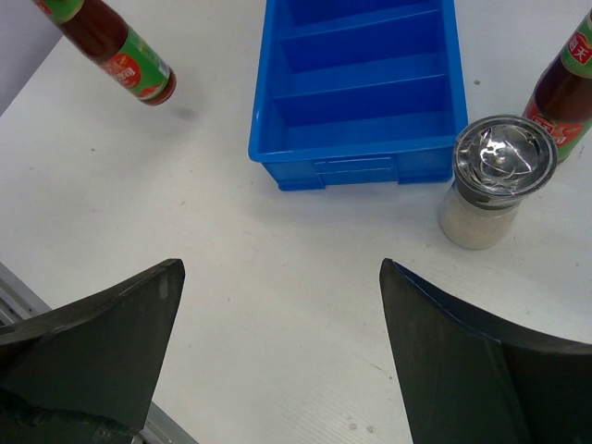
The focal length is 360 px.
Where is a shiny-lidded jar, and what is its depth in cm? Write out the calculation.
Position in the image: (504, 159)
Edge pixels: (454, 150), (520, 202)
Size in the image = √((520 − 454)² + (202 − 150)²) = 84 px
True size ≈ 5.4 cm
Distance = focal length × true size / size in the image = 360 × 5.4 / 84 = 23.1 cm
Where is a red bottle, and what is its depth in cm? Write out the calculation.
Position in the image: (93, 27)
Edge pixels: (90, 59), (126, 24)
Size in the image = √((126 − 90)² + (59 − 24)²) = 50 px
True size ≈ 5.0 cm
Distance = focal length × true size / size in the image = 360 × 5.0 / 50 = 36.0 cm
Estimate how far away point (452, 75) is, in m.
0.320
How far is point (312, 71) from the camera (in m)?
0.466
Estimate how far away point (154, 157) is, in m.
0.503
